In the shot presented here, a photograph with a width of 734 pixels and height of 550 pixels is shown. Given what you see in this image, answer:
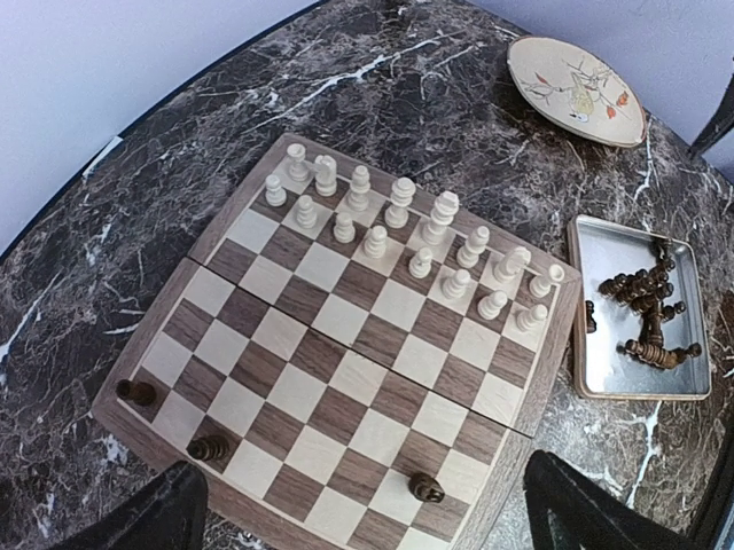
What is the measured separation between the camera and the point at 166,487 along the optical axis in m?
0.075

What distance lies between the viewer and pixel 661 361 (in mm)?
276

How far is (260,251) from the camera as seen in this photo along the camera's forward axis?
287 millimetres

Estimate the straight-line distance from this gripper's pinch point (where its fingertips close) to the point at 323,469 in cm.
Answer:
15.7

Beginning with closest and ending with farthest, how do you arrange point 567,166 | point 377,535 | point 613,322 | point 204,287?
1. point 377,535
2. point 204,287
3. point 613,322
4. point 567,166

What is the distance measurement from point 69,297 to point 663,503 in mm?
569

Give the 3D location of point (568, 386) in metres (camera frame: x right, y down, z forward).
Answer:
(0.171, 0.090, 0.281)

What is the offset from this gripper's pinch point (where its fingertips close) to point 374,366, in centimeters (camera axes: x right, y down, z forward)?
(0.9, 0.6, 16.5)

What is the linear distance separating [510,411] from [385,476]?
0.096m

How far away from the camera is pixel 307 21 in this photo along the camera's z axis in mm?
447

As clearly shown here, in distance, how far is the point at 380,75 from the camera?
40.4 centimetres

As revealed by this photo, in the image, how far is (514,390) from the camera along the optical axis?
0.833ft

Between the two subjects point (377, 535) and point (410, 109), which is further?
point (410, 109)

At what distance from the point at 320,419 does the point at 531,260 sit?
20.1 centimetres

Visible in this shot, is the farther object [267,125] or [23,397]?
[267,125]

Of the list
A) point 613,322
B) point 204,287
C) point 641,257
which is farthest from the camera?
point 641,257

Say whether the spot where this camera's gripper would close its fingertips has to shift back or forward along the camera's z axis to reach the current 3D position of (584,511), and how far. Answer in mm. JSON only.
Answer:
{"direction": "back", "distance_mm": 31}

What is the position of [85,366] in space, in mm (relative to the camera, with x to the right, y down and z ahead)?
(-227, 75, 269)

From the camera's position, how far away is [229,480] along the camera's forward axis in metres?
0.224

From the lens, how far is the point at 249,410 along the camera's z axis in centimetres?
24.3

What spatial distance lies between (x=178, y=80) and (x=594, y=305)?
1.677 ft

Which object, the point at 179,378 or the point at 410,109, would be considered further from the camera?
the point at 410,109

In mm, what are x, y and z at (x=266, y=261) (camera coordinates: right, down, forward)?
(-66, -11, 283)

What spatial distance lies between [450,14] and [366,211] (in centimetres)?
39.0

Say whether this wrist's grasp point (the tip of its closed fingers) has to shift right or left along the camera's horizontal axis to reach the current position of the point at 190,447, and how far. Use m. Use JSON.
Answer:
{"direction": "left", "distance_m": 0.096}

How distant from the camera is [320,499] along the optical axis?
223 mm

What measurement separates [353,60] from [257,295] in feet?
1.010
